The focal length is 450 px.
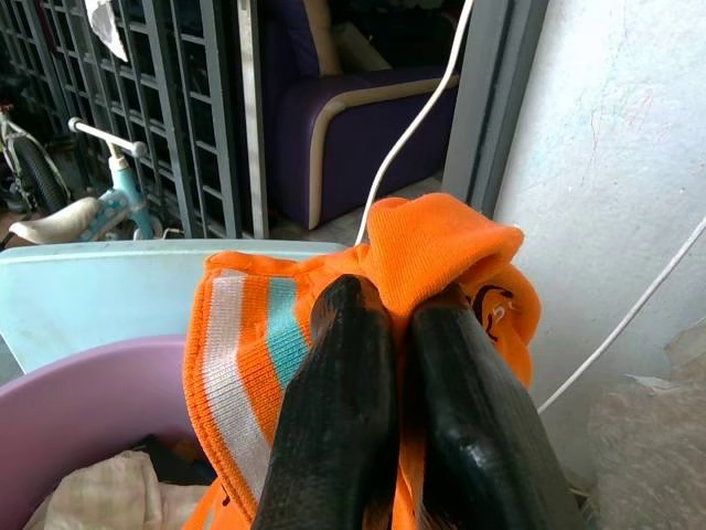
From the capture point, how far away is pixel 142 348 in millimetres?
383

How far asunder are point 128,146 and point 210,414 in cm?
122.1

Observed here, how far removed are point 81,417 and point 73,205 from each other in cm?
95.7

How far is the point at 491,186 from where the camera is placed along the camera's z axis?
0.670 metres

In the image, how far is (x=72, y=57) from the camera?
1424 mm

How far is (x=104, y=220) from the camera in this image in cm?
119.5

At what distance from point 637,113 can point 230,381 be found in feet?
2.005

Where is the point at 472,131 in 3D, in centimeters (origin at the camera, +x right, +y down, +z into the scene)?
(16.9, -17.9, 62.6)

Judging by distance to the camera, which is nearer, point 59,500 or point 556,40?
point 59,500

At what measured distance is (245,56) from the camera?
1075 mm

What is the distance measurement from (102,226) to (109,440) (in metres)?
0.948

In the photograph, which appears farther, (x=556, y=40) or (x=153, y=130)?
(x=153, y=130)

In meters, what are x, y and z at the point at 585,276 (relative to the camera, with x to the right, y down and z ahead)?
(0.351, 0.026, 0.670)

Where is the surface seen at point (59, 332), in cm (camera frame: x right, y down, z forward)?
(-28.8, 7.2, 43.4)

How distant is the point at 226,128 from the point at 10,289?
2.556ft

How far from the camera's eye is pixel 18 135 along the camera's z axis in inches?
52.65

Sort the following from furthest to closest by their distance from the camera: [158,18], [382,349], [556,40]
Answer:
[158,18] > [556,40] > [382,349]

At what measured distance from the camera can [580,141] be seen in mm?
593

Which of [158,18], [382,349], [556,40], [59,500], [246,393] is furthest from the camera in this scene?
[158,18]

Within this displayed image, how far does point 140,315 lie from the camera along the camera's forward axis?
43.1cm

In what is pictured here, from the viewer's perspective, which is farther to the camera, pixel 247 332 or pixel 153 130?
pixel 153 130

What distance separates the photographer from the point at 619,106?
21.49 inches

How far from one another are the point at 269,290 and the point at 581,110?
0.592 metres
